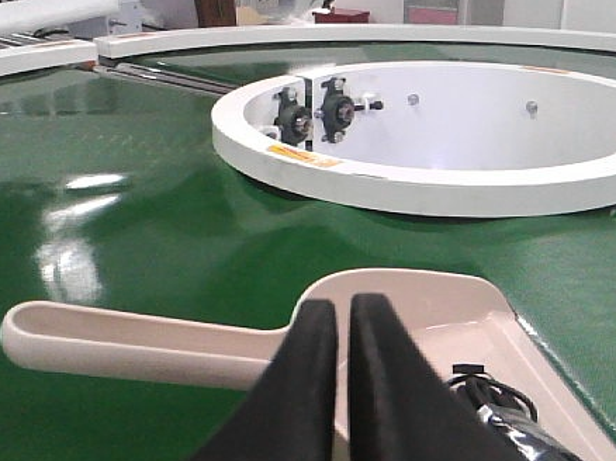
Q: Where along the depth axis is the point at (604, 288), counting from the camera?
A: 0.508 m
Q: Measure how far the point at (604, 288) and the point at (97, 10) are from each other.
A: 1.543 m
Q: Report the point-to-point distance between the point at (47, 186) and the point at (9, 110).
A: 0.349 m
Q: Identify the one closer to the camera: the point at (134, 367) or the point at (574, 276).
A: The point at (134, 367)
